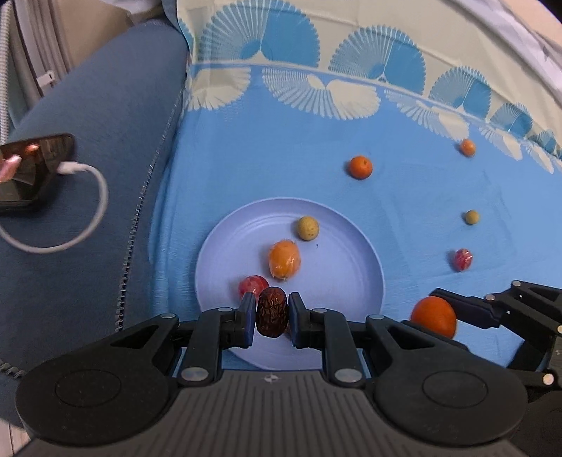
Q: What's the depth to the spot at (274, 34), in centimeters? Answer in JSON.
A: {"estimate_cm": 44.3}
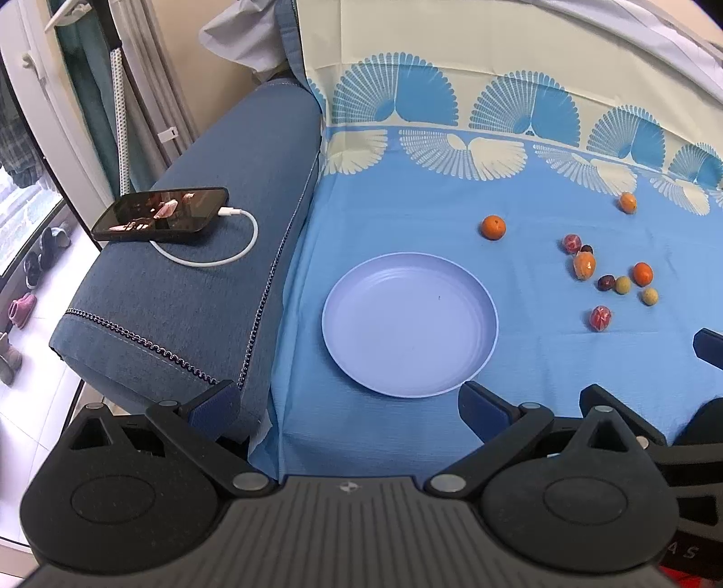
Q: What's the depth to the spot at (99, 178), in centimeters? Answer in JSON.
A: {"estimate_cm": 74.7}
